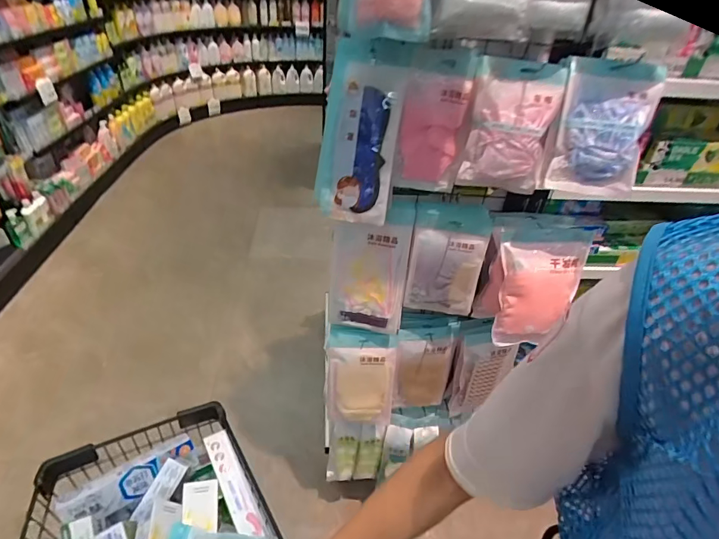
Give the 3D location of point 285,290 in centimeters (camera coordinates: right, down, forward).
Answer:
(-37.1, 10.4, 211.7)

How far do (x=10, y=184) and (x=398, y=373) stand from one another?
224.2cm

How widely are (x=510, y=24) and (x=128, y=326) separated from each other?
1836mm

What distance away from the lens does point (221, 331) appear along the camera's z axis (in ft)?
6.32

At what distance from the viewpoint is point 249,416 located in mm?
1538

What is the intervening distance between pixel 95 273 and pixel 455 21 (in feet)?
6.40

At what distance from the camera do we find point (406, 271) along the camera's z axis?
2.695ft

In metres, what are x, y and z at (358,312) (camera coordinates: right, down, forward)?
(-0.002, 0.088, 0.871)

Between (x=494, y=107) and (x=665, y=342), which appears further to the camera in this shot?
(x=494, y=107)

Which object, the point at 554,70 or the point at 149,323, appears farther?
the point at 149,323

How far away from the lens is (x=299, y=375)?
165.4cm

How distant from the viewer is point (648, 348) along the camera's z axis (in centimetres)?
22.0

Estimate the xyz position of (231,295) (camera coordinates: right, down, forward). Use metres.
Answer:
(-0.618, 0.128, 2.028)

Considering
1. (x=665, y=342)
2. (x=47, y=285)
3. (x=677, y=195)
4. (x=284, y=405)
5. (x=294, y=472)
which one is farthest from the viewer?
(x=47, y=285)

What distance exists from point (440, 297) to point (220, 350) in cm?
133.1

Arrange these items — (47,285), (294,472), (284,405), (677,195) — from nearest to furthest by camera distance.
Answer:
(677,195) → (294,472) → (284,405) → (47,285)

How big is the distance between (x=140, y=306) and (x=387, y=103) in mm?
1692

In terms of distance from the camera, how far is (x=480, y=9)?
1.501 feet

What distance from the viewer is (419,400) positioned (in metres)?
1.06

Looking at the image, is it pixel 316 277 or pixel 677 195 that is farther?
pixel 316 277

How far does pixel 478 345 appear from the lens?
0.94 meters

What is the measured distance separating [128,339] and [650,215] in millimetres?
1879

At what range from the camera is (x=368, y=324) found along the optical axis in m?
0.89
